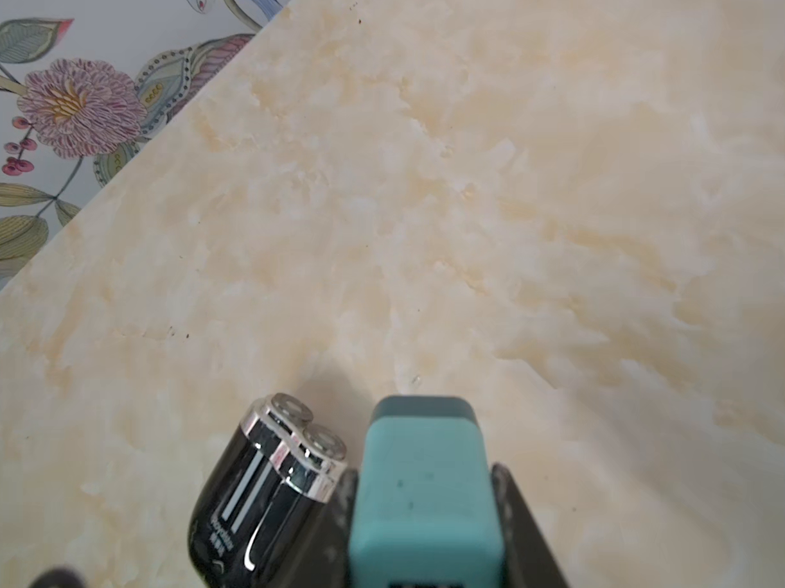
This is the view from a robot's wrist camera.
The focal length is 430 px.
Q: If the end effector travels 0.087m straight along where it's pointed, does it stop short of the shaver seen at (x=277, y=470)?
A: no
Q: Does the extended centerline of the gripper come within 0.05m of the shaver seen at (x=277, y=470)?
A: no
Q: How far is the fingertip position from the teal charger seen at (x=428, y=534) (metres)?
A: 0.028
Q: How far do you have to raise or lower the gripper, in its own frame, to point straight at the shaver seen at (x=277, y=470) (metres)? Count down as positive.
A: 0.061
